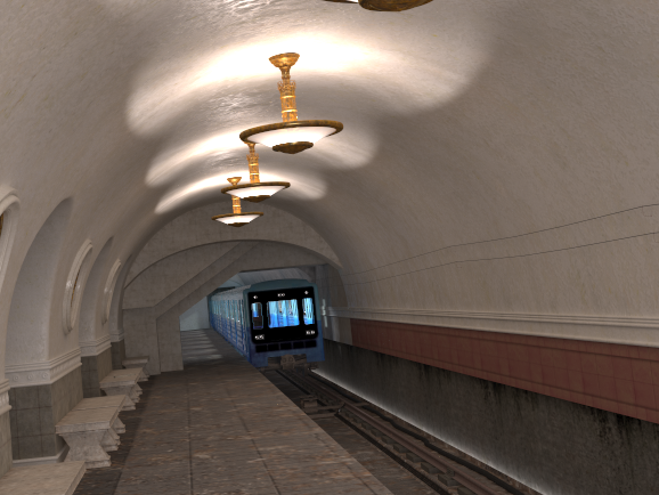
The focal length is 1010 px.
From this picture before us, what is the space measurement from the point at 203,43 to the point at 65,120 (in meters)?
1.55

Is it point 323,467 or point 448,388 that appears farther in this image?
point 448,388

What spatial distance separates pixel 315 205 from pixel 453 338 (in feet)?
20.3

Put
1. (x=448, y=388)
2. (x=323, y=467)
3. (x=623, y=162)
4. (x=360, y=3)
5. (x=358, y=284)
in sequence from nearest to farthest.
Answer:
1. (x=360, y=3)
2. (x=623, y=162)
3. (x=323, y=467)
4. (x=448, y=388)
5. (x=358, y=284)

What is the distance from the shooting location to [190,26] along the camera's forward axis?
762 centimetres

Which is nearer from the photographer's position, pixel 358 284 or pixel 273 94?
pixel 273 94

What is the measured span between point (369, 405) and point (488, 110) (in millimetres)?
14622

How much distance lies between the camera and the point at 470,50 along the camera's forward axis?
28.6ft

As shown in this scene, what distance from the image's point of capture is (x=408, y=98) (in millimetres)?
10859

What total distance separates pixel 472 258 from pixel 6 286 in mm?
7376

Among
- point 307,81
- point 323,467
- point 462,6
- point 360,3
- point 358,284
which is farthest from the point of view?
point 358,284

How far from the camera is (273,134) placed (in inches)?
370

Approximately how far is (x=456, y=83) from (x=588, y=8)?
2.80m

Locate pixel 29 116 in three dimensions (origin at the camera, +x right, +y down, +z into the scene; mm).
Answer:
(-1932, -839, 6348)

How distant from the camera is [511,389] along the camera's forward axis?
44.4 feet

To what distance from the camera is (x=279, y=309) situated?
2890cm

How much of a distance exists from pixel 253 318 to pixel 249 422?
1476 cm

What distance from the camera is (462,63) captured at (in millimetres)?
9112

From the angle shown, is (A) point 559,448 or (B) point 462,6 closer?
(B) point 462,6

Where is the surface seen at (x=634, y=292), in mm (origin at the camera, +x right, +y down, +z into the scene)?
(2714, 395, 9340)

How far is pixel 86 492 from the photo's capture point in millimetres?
9733

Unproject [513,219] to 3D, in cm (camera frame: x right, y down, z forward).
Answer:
(208, -32, 1169)

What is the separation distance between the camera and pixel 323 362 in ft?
104
